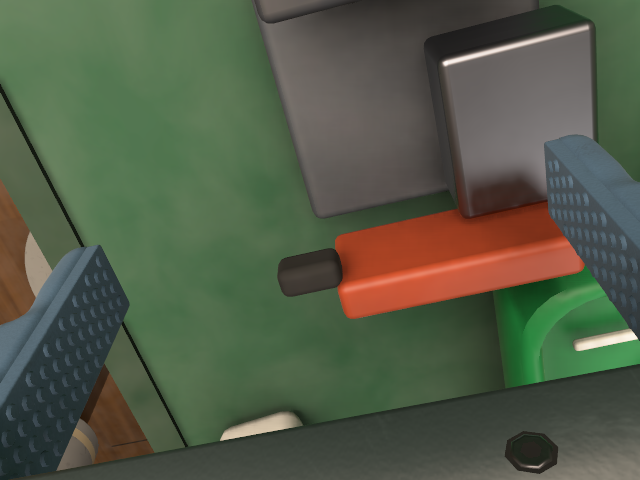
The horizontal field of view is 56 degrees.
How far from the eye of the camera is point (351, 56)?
0.657 feet

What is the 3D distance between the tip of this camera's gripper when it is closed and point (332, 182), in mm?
73

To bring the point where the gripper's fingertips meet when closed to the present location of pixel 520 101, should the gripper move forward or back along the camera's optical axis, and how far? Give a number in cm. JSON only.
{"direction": "forward", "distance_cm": 2.5}

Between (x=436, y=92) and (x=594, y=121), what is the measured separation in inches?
1.88

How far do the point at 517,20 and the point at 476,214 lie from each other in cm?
6.1

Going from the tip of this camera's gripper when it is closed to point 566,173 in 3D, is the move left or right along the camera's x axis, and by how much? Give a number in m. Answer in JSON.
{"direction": "right", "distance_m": 0.052}

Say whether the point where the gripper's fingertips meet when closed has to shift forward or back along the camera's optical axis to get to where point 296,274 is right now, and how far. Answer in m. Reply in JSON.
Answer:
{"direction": "forward", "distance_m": 0.033}

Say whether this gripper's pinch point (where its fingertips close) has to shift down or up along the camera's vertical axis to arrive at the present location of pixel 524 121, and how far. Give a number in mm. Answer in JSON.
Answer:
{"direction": "up", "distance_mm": 32}

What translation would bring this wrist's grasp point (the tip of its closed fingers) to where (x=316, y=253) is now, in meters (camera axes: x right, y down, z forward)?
(-0.002, 0.007, 0.038)

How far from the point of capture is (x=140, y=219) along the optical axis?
250mm

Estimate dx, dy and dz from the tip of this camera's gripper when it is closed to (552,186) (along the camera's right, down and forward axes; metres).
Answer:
(0.054, -0.009, -0.012)

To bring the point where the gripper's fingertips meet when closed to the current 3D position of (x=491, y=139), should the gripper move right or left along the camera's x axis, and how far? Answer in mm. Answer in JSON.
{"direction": "right", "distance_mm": 52}

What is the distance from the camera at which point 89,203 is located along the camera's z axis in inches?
9.71

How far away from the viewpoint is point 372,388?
0.298 metres

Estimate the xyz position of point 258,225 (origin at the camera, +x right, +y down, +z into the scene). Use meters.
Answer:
(-0.026, -0.006, 0.252)

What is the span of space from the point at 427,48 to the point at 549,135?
0.151 feet

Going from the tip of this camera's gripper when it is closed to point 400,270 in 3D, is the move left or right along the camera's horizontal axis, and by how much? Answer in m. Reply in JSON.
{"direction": "right", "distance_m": 0.024}

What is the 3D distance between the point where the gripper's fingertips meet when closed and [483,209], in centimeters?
6.8

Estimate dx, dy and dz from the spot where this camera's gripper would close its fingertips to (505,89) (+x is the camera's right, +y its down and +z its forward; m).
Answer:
(0.053, -0.041, 0.023)

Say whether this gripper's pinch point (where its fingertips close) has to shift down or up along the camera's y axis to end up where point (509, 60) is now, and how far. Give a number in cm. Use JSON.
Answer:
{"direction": "up", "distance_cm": 4.8}
